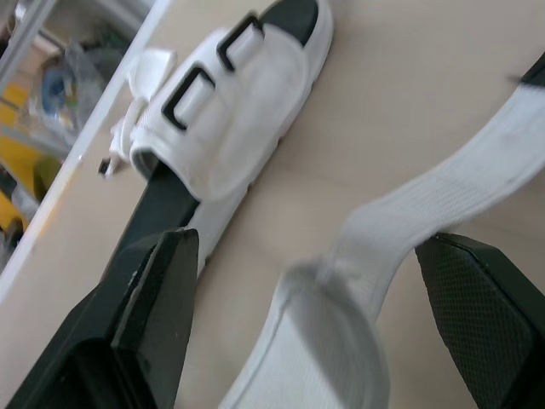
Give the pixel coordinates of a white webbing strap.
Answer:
[375, 247]

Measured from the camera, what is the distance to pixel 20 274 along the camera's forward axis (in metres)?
0.526

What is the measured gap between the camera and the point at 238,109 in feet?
0.627

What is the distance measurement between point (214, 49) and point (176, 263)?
0.149 metres

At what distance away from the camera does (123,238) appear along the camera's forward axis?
0.245 m

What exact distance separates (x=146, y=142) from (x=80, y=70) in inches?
42.02

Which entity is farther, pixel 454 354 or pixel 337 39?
pixel 337 39

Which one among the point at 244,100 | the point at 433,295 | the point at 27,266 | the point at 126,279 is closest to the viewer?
the point at 126,279

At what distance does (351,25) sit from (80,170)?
47.9cm

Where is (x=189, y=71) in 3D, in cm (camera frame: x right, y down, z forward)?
(-4.2, -6.8, 16.8)

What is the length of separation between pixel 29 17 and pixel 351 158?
1.178 m

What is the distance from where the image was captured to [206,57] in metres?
0.188

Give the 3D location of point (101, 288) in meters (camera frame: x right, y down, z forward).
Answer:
(-0.032, 0.016, 0.063)

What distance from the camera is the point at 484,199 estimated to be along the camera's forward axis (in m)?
0.094

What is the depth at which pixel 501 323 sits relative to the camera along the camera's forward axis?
6.3 centimetres

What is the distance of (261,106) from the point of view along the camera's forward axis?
0.197 m

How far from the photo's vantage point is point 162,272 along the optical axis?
69mm
